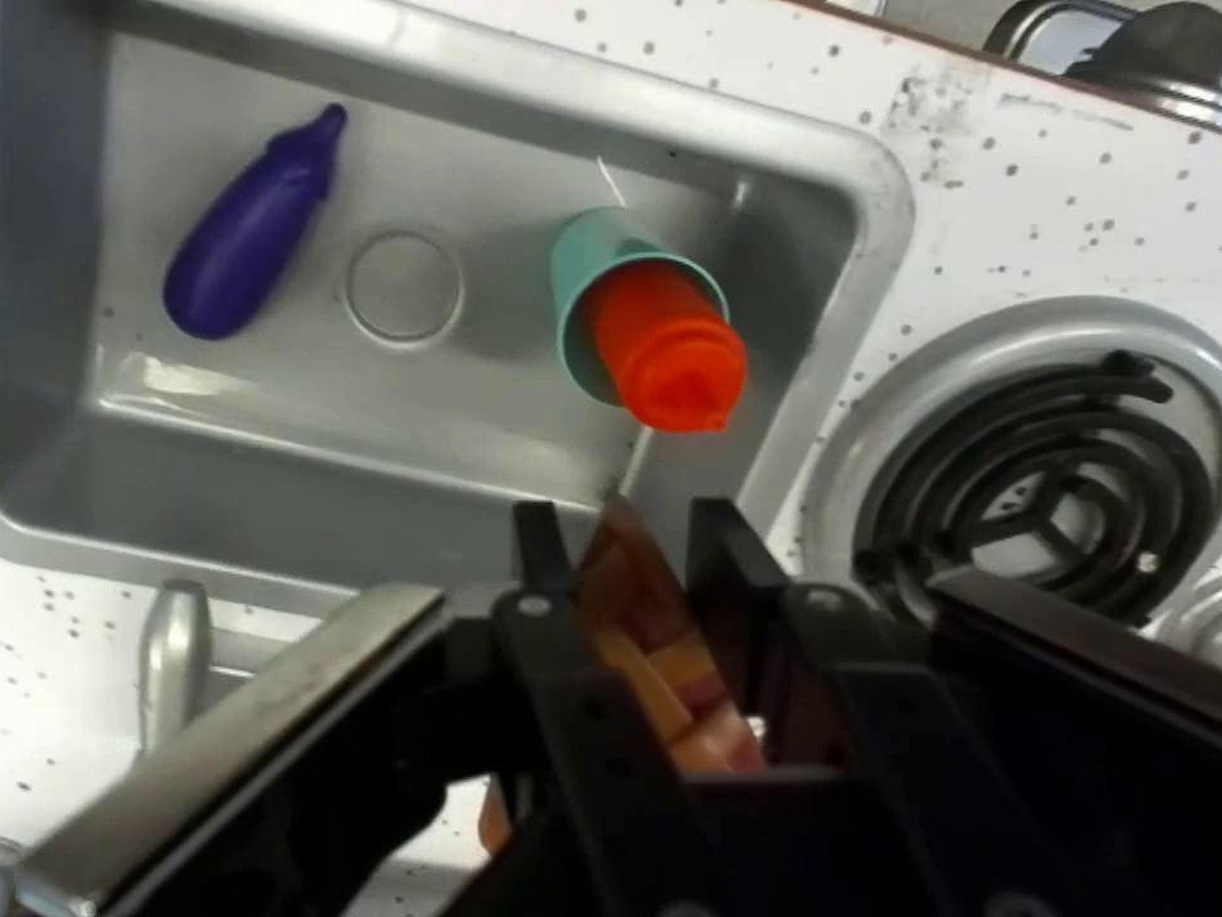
> Give your best guess for how wide the purple eggplant is. (in millimetres)
Something like 28 mm.
> Longest side of the purple eggplant — how long, in millimetres?
It's 87 mm long.
> please estimate depth for the purple eggplant
(in millimetres)
Around 293 mm.
